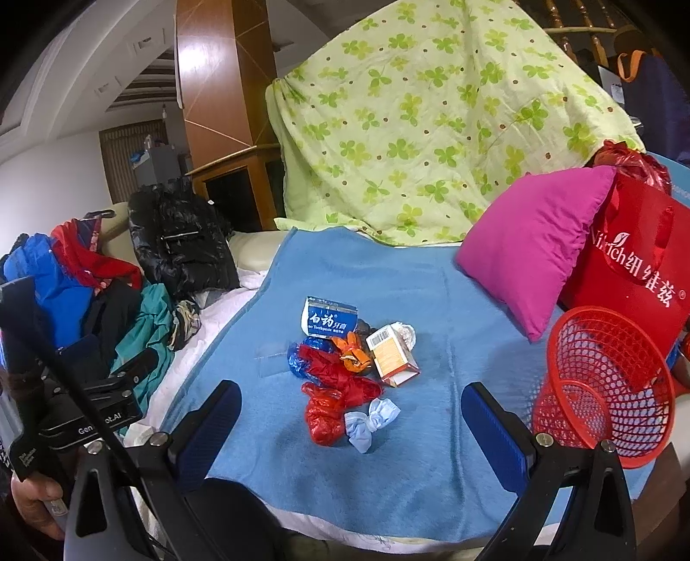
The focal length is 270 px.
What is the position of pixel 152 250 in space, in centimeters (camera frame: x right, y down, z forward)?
(-62.0, -17.0, 65.4)

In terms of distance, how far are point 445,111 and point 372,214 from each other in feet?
1.833

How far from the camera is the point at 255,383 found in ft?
1.489

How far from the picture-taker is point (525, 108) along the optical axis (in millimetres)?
500

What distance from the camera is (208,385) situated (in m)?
0.463

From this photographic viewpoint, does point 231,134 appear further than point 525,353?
Yes

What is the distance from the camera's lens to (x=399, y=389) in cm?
39.6

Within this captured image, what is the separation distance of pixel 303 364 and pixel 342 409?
104mm

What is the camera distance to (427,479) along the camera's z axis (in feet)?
0.885

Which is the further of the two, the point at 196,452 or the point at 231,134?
the point at 231,134

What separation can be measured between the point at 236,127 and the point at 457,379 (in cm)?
119.5

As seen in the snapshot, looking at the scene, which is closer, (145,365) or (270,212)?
(145,365)

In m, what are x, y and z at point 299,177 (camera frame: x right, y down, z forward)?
(-0.229, -0.583, 1.108)

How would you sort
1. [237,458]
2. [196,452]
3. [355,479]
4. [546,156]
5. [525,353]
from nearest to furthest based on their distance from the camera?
[196,452] < [355,479] < [237,458] < [525,353] < [546,156]

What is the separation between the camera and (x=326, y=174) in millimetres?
968

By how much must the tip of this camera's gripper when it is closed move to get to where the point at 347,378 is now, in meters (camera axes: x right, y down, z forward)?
(-0.003, 0.073, 0.255)

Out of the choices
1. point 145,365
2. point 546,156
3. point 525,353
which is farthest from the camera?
point 546,156

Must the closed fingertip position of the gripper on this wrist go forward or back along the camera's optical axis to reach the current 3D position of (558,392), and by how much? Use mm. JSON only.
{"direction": "forward", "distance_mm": 65}

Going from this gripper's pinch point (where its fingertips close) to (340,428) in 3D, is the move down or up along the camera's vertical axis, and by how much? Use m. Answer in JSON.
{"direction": "down", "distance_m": 0.129}

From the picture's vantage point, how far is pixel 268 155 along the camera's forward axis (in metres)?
1.010

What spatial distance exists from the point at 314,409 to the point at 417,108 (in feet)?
3.692

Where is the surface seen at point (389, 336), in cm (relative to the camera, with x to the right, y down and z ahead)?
(6.1, 4.9, 40.2)

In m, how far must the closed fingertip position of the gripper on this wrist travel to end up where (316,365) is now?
0.278

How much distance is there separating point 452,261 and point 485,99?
60.7 centimetres

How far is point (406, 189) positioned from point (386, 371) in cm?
85.2

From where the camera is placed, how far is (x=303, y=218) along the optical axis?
3.876 ft

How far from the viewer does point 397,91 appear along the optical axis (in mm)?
829
